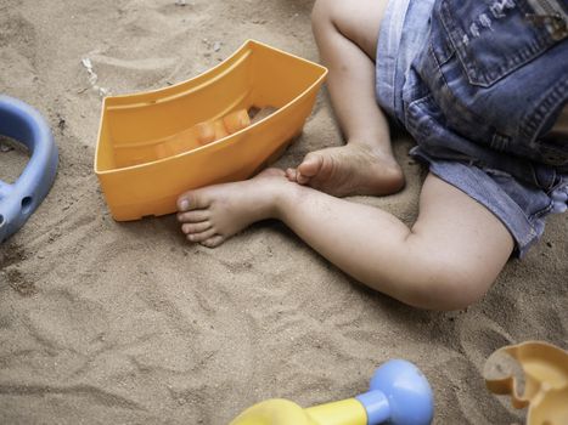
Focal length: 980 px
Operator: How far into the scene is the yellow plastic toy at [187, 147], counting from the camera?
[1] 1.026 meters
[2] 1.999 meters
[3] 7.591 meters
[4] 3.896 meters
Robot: [1]
